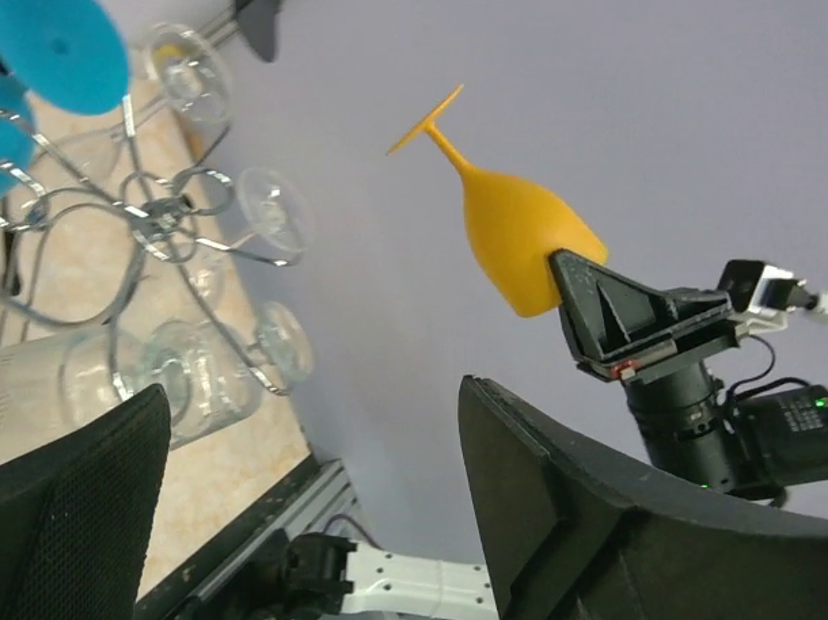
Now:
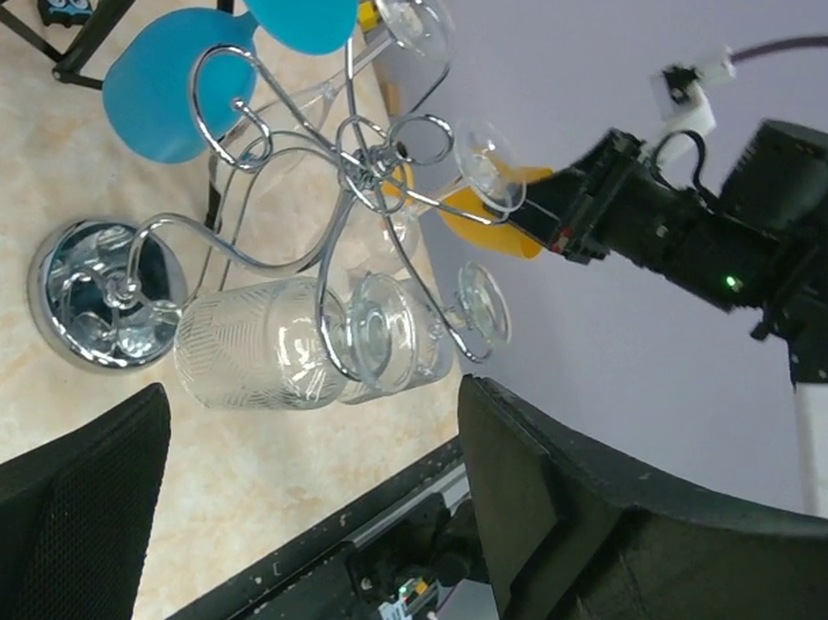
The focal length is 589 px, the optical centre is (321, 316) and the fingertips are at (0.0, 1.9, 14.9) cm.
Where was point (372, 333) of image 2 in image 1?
[170, 379]
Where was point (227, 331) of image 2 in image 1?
[21, 386]
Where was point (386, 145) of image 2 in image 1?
[172, 198]
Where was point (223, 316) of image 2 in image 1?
[16, 371]
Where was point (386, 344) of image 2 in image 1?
[185, 389]
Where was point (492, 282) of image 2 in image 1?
[290, 319]
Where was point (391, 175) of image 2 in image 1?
[180, 226]
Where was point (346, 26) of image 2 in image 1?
[120, 85]
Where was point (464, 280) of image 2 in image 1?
[262, 319]
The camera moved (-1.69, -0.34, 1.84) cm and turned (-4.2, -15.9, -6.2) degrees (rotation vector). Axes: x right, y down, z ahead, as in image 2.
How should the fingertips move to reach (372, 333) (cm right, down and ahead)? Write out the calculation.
Match in image 1: (170, 379)
Lens distortion: small
Corrected for the turn = (170, 379) rotated by (4.2, 15.9, 6.2) degrees = (333, 327)
Parallax in x = 333 − 372 = -39 px
Pixels from centre = 333 − 321 = 12 px
Depth = (focal length × move right − pixels from centre × move ahead) / parallax = (589 × (-1.69) − 12 × 1.84) / (-39) = (-995.41 − 22.08) / (-39) = -1017.49 / (-39) = 26.1 cm
Right of the camera = (x − centre x) × depth / focal length = (372 − 321) × 26.1 / 589 = 2.3 cm
Down from the camera = (y − centre y) × depth / focal length = (333 − 316) × 26.1 / 589 = 0.8 cm
From the fingertips = (right, down, depth) − fingertips = (2.3, 0.8, 26.1) − (0.0, 1.9, 14.9) = (2.3, -1.1, 11.2) cm
Would the fingertips close on that exact spot? no
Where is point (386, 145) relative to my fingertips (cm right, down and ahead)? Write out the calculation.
Match in image 1: (172, 198)
Lens distortion: small
Corrected for the turn = (172, 198) rotated by (4.2, 15.9, 6.2) degrees = (353, 150)
Parallax in x = 353 − 386 = -33 px
Pixels from centre = 353 − 321 = 32 px
Depth = (focal length × move right − pixels from centre × move ahead) / parallax = (589 × (-1.69) − 32 × 1.84) / (-33) = (-995.41 − 58.88) / (-33) = -1054.29 / (-33) = 31.9 cm
Right of the camera = (x − centre x) × depth / focal length = (386 − 321) × 31.9 / 589 = 3.5 cm
Down from the camera = (y − centre y) × depth / focal length = (145 − 316) × 31.9 / 589 = -9.3 cm
From the fingertips = (right, down, depth) − fingertips = (3.5, -9.3, 31.9) − (0.0, 1.9, 14.9) = (3.5, -11.2, 17.0) cm
Would the fingertips close on that exact spot? no
